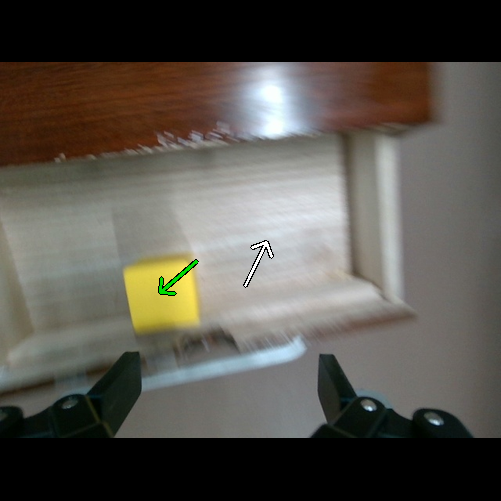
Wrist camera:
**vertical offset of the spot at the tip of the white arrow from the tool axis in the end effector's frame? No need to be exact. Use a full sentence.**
In the tool frame, the spot at the tip of the white arrow's up/down displacement from the approach line is 5 centimetres up.

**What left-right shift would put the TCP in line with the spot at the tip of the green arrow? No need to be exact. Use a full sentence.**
For the fingers to line up with the spot at the tip of the green arrow, the hand should shift 5 centimetres to the left.

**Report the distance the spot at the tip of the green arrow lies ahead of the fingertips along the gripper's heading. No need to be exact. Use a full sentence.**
Projected onto the approach axis, the distance from the fingertips to the spot at the tip of the green arrow comes to 6 centimetres.

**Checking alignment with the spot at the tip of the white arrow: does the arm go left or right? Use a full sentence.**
The spot at the tip of the white arrow is positioned to the gripper's right.

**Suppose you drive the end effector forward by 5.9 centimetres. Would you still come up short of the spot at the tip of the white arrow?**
yes

